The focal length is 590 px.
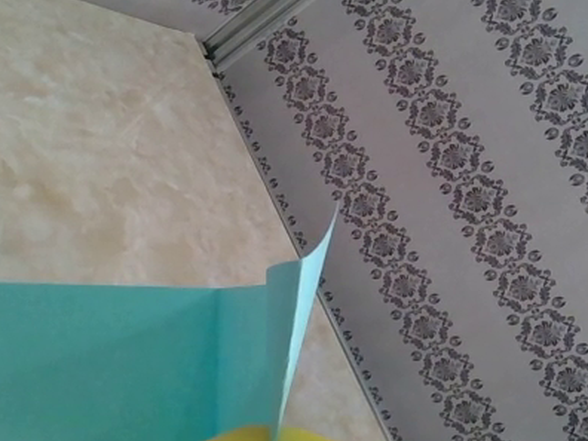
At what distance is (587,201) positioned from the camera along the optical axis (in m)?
0.669

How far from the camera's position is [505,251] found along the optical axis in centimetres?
71.3

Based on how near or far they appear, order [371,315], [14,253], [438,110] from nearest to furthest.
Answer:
[14,253]
[438,110]
[371,315]

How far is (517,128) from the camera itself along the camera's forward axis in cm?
69.5

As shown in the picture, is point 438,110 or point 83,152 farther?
point 438,110

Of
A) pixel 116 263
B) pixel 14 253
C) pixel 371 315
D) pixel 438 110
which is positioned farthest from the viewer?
pixel 371 315

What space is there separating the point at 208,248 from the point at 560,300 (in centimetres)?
41.6

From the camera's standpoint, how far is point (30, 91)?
1.559 feet

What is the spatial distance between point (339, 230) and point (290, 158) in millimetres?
123

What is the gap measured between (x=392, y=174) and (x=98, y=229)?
0.419 meters

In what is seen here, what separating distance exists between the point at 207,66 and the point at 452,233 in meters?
0.379

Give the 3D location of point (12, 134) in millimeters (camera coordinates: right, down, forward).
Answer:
(-215, -66, 439)

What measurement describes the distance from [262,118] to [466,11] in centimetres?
30.0

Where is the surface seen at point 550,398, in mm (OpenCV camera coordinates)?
(308, 214, 705)

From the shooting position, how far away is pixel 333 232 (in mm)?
806

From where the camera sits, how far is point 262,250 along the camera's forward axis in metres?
0.662

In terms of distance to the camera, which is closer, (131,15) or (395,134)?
(131,15)

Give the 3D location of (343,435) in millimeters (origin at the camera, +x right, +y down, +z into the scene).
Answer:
(54, 232, 624)

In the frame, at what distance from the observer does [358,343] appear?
800mm

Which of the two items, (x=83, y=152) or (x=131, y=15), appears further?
(x=131, y=15)

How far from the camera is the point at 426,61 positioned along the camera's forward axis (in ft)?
2.411

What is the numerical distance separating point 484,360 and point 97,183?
517 mm

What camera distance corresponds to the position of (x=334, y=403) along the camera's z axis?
2.102ft
